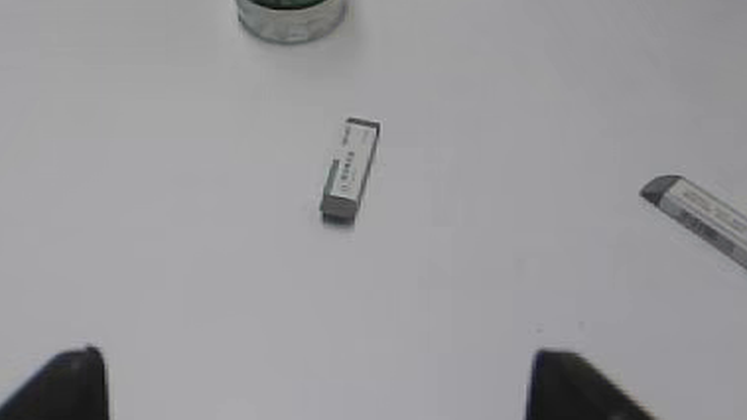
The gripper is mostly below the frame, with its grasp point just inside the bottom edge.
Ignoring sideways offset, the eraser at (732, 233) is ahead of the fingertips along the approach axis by 27.7 cm.
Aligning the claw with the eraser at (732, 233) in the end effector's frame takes 18.3 cm right and 10.5 cm down.
